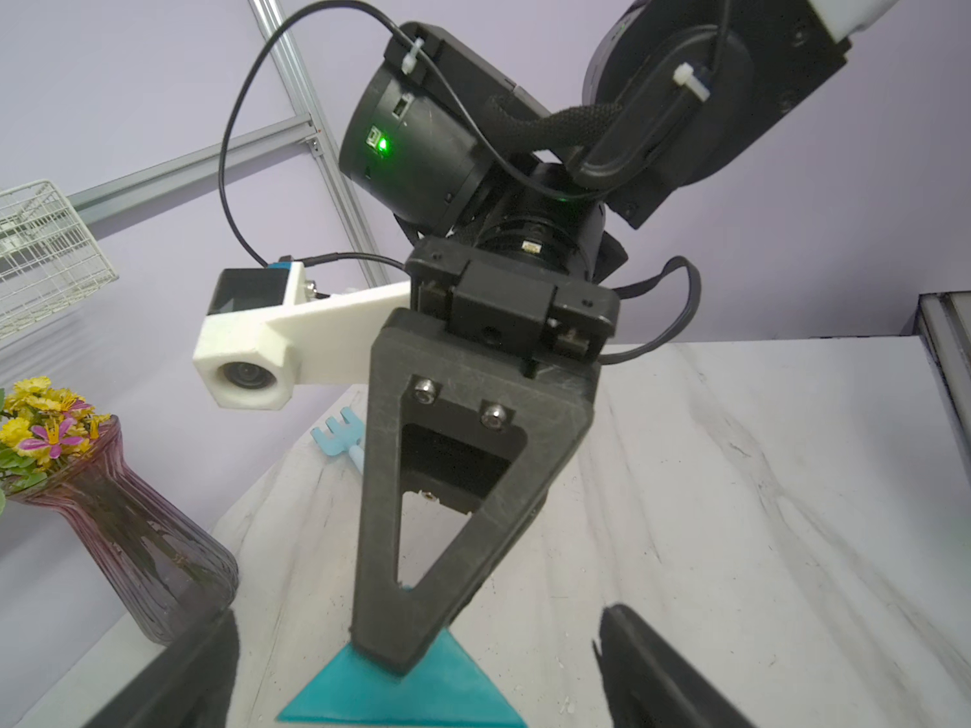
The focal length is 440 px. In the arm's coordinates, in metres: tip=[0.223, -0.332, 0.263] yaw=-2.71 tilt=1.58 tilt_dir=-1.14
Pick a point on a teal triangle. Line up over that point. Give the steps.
Teal triangle: pixel (417, 699)
Where the gripper would land: (450, 682)
Gap right in the image ≈ -0.009 m
Gap up in the image ≈ -0.003 m
Image right, in the arm's axes = (cos(yaw), sin(yaw)) = (cos(-2.71), sin(-2.71)) = (-0.908, -0.418)
Image up, in the arm's axes = (-sin(yaw), cos(yaw)) = (0.418, -0.908)
Move = gap right * image right + gap up * image up = -0.009 * (-0.908, -0.418) + (-0.003) * (0.418, -0.908) = (0.007, 0.006) m
Goal = tip + move = (0.223, -0.332) + (0.007, 0.006) = (0.230, -0.326) m
Length of the move = sqrt(0.007^2 + 0.006^2) = 0.009 m
Lined up before the move (within 0.02 m)? 0.009 < 0.02, so yes
